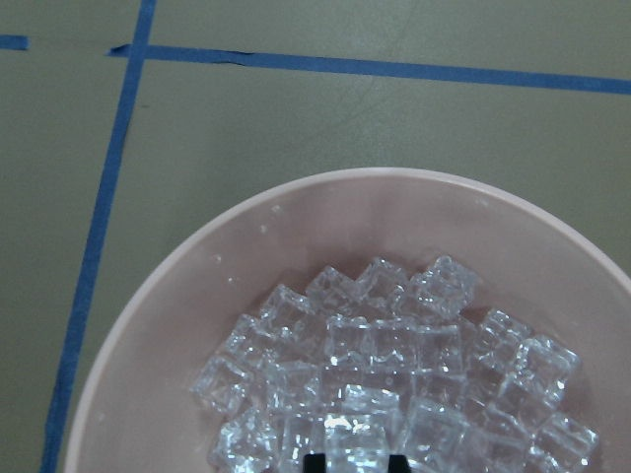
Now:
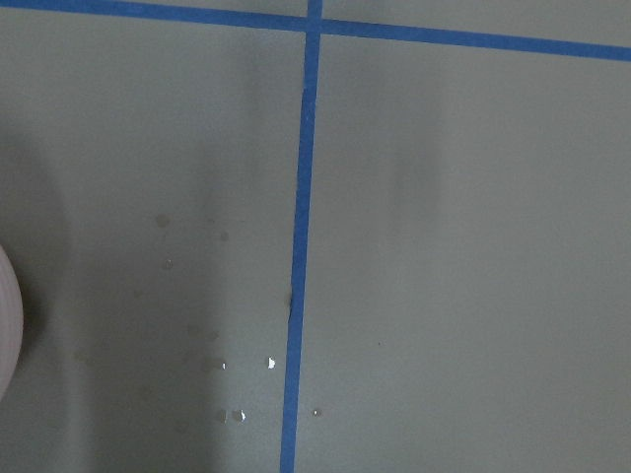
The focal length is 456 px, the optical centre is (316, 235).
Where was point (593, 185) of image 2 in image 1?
out of view
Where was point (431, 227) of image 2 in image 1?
out of view
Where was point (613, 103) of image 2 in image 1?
out of view
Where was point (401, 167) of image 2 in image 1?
out of view
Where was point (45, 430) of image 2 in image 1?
out of view
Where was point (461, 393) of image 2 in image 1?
out of view
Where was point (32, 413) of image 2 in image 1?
out of view
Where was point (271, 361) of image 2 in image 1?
out of view
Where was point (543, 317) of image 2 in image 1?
out of view
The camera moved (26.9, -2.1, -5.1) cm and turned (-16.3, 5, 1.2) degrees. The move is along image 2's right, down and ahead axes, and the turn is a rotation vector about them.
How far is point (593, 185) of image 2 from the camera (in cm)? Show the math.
Match in image 1: out of view, so can't triangulate
Depth ≈ 33.7 cm
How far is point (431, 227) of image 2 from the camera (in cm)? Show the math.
Match in image 1: out of view, so can't triangulate
Depth ≈ 32.8 cm
